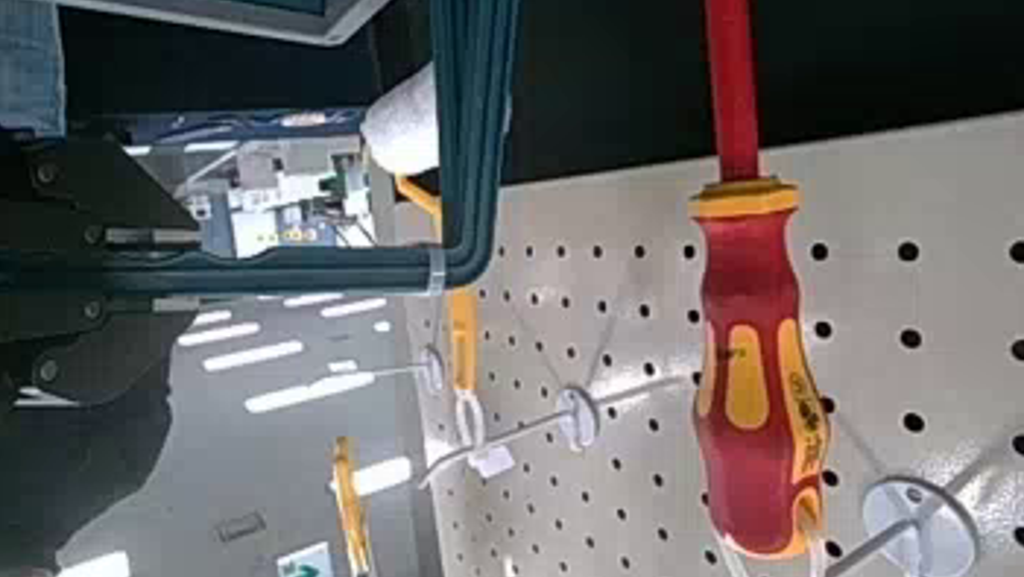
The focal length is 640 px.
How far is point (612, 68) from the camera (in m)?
0.336
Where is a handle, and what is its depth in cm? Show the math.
Pixel: (762, 423)
Opposite edges: (729, 186), (780, 558)
Span in the image = √((780 - 729)² + (558 - 186)²) = 375 px
Physical span ≈ 9.7 cm
Distance = focal length · physical span / span in the image = 640 · 9.7 / 375 = 16.6 cm
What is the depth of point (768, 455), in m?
0.158
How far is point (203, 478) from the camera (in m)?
3.346
